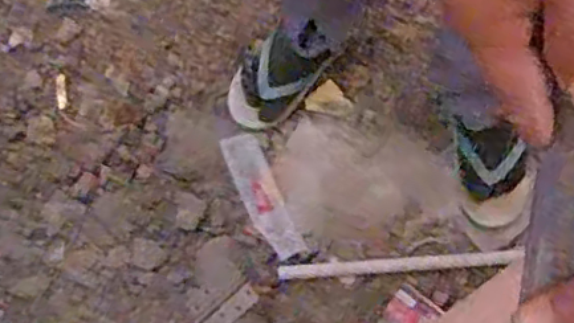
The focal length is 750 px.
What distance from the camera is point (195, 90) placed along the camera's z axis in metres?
1.14

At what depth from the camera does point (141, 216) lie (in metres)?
1.09

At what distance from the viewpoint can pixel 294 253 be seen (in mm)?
1060

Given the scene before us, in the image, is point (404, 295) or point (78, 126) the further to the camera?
point (78, 126)

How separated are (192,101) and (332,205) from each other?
266mm

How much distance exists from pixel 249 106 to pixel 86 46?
286mm

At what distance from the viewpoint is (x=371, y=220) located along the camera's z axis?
3.510 feet

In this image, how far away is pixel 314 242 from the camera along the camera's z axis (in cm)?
106.2

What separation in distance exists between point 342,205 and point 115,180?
338mm

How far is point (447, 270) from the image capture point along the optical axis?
103.0 cm

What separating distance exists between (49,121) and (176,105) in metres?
0.20

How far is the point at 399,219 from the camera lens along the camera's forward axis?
106.0 cm

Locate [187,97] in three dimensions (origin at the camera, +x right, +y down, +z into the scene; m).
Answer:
(-0.151, -0.098, 1.137)

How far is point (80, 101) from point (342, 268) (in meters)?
0.47

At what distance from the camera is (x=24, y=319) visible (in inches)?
40.89

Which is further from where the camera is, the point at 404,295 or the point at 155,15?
the point at 155,15

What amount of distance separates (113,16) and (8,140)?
0.25 m

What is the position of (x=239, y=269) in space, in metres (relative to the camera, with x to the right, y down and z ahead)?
(-0.067, 0.151, 1.041)

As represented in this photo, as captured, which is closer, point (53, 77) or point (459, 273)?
point (459, 273)

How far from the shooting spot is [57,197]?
1.10 meters

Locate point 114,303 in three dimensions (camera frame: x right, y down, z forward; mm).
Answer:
(-241, 200, 1044)
